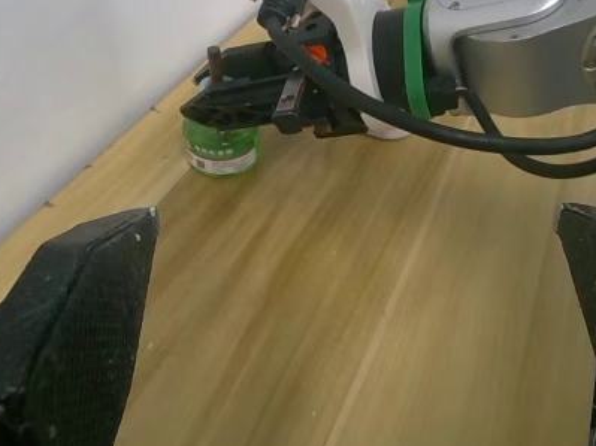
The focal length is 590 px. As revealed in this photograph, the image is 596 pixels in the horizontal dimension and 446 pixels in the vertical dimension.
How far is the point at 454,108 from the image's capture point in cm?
25.7

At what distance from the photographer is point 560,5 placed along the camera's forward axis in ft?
0.727

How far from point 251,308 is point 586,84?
0.178 m

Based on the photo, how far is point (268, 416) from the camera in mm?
251

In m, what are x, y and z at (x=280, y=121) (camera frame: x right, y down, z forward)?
(-0.009, -0.045, 0.259)

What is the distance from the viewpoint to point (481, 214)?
0.333 metres

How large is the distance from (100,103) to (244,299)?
0.477ft

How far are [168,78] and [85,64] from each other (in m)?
0.082

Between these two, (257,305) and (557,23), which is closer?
(557,23)

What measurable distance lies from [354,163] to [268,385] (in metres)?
0.150

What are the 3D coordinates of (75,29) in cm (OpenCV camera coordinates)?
(-11.5, -10.0, 29.6)

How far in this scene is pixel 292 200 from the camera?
1.091 ft

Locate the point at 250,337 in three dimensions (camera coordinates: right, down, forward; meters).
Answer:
(-0.022, 0.052, 0.274)

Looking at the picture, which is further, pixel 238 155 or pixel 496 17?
pixel 238 155

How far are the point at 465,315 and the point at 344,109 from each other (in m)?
0.116

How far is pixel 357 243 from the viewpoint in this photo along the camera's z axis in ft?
1.031

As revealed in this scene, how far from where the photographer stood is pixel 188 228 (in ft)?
1.034

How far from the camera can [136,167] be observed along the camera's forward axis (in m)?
0.343

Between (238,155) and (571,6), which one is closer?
(571,6)

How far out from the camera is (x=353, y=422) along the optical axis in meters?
0.251

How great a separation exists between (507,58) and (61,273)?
211mm
